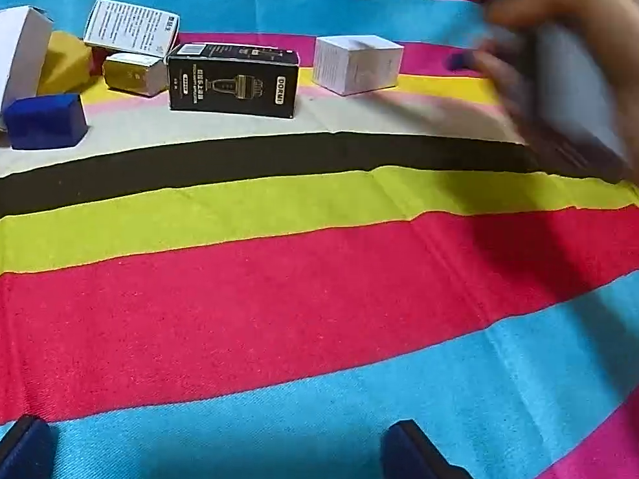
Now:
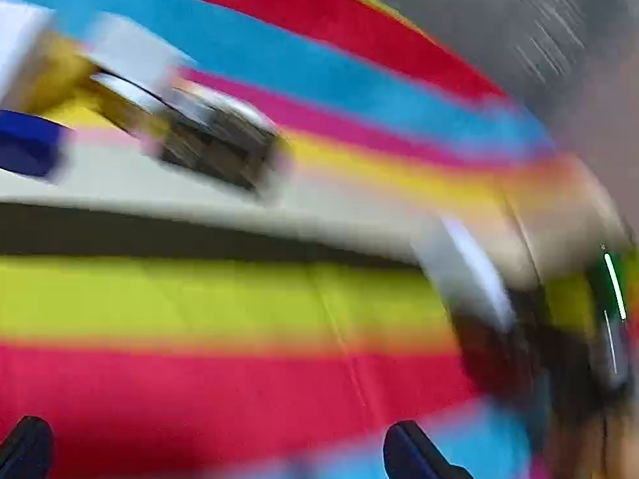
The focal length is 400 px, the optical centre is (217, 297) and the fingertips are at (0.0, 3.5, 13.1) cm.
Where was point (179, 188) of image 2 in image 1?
[200, 123]
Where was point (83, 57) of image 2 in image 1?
[87, 45]
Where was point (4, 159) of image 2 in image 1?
[26, 143]
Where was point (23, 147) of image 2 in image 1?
[43, 128]
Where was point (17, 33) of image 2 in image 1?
[17, 31]
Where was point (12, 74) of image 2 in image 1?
[20, 66]
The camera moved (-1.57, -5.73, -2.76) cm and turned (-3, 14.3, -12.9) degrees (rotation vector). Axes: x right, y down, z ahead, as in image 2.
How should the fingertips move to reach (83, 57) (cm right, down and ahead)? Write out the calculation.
Match in image 1: (87, 45)
Lens distortion: too large to triangulate
Depth by eye ≈ 23.9 cm
Right of the camera ≈ -9.7 cm
Down from the camera ≈ -17.3 cm
From the fingertips = (right, down, depth) - fingertips = (-9.7, -17.3, 23.9) - (0.0, 3.5, 13.1) = (-9.7, -20.8, 10.8) cm
Would the fingertips close on that exact spot? no
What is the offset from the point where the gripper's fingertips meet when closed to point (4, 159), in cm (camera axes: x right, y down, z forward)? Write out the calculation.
Match in image 1: (26, 143)
Lens distortion: too large to triangulate
Depth by eye ≈ 20.5 cm
Right of the camera ≈ -12.8 cm
Down from the camera ≈ -8.3 cm
From the fingertips = (right, down, depth) - fingertips = (-12.8, -8.3, 20.5) - (0.0, 3.5, 13.1) = (-12.8, -11.8, 7.4) cm
Would the fingertips close on that exact spot? no
